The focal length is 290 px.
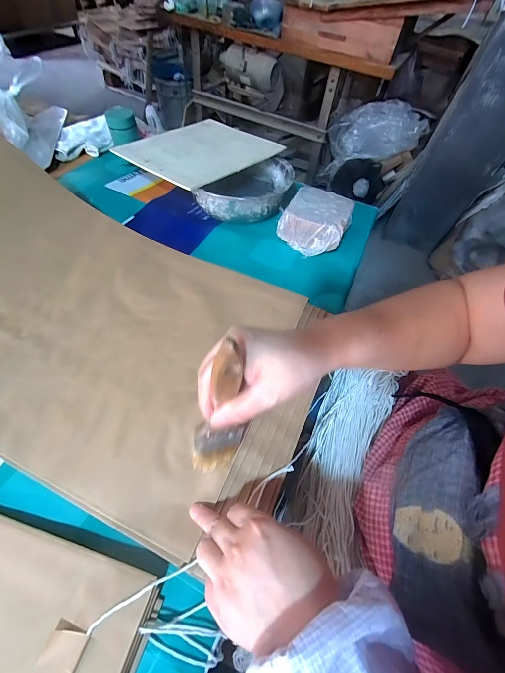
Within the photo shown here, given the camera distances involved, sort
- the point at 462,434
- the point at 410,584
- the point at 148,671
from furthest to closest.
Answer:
1. the point at 462,434
2. the point at 410,584
3. the point at 148,671

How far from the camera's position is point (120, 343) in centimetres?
38.4

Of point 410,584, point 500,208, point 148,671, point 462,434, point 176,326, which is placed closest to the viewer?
point 148,671

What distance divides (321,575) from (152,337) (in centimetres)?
31.4

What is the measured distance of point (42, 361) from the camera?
1.151ft

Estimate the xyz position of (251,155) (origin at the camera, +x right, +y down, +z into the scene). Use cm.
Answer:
(-0.3, -37.4, 59.3)

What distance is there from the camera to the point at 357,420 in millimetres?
424

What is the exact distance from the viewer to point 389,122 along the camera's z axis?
1.627 meters

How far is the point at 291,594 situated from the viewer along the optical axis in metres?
0.192

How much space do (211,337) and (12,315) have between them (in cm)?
25.7

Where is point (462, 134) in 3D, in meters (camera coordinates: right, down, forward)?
(0.823, -0.792, 1.123)

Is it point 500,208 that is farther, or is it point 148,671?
point 500,208

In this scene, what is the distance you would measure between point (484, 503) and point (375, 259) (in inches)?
62.28

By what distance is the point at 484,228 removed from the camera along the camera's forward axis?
1.297 meters

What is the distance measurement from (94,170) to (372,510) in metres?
0.849

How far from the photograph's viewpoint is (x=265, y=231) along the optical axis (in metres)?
0.576

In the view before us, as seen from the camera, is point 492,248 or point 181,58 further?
point 181,58

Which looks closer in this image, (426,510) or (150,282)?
(426,510)

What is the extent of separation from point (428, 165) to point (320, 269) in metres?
1.193

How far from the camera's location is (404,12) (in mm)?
1064

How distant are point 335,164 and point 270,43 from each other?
2.272 ft

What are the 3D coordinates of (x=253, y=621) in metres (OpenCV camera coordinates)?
(0.000, 0.188, 0.190)

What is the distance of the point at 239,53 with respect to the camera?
1506 millimetres
